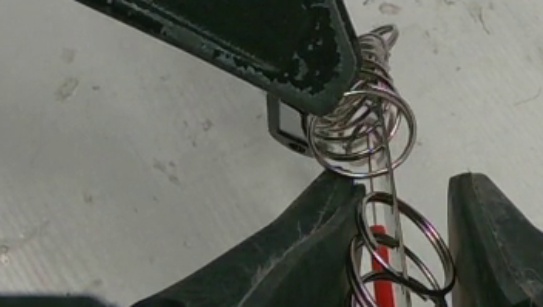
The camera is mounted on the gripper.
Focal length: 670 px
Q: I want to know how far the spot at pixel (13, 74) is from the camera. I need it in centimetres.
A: 32.2 cm, roughly.
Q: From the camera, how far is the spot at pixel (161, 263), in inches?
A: 11.6 in from the camera.
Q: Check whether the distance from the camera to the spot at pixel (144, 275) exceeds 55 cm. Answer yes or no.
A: no
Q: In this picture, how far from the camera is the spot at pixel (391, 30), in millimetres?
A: The spot at pixel (391, 30) sits about 311 mm away.
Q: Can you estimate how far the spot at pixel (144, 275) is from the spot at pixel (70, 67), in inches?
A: They're about 4.0 in apart.
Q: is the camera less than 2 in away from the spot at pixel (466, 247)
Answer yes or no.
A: no
